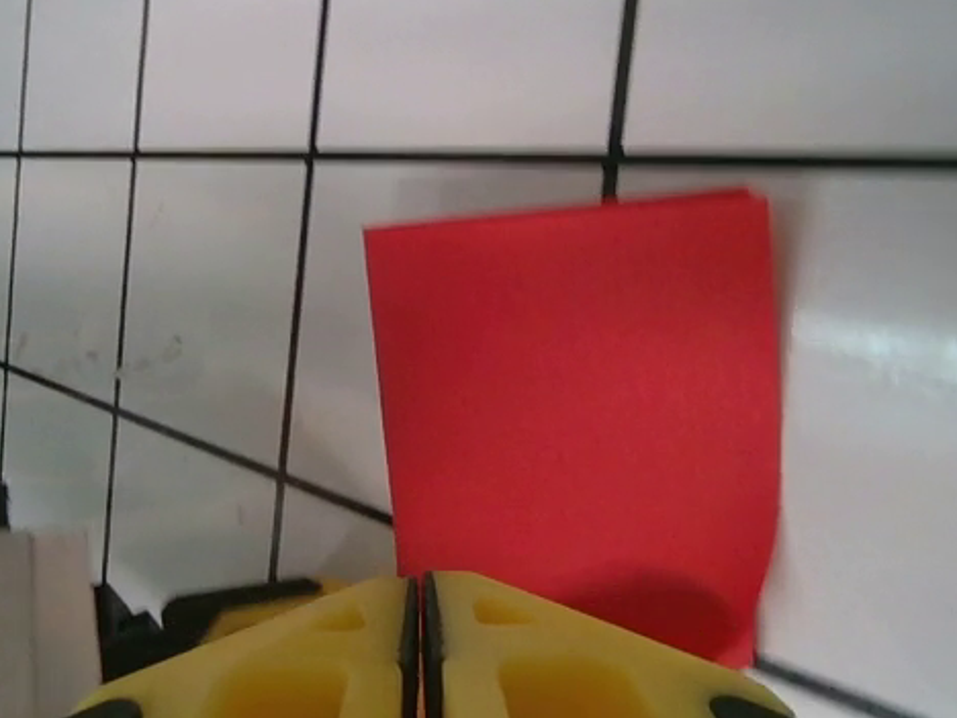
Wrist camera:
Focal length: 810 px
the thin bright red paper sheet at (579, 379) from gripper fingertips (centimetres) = 10.1
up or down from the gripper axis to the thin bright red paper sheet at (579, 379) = down
